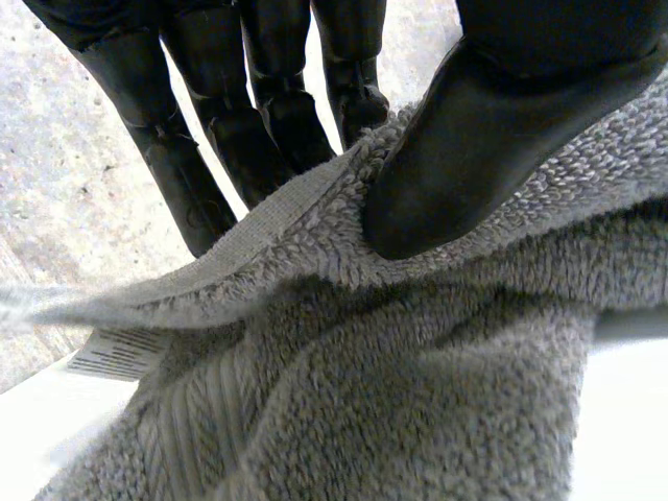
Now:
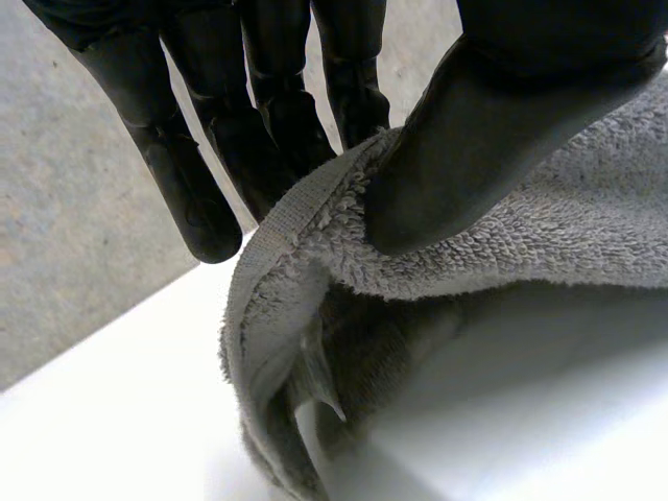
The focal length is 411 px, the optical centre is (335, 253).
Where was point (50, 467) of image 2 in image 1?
out of view
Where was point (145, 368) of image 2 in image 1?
out of view
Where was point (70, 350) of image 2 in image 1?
out of view
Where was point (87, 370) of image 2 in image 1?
out of view
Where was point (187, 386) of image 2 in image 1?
out of view
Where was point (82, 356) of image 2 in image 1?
out of view
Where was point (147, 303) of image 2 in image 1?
out of view
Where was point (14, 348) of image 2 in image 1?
out of view
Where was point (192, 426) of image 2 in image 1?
out of view
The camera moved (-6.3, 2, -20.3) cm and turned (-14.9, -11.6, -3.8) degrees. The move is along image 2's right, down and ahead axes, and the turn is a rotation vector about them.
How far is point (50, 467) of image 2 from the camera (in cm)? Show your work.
Same point in image 1: out of view, so can't triangulate
Depth ≈ 36.5 cm
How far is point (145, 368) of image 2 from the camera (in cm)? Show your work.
Same point in image 1: out of view, so can't triangulate
Depth ≈ 44.3 cm
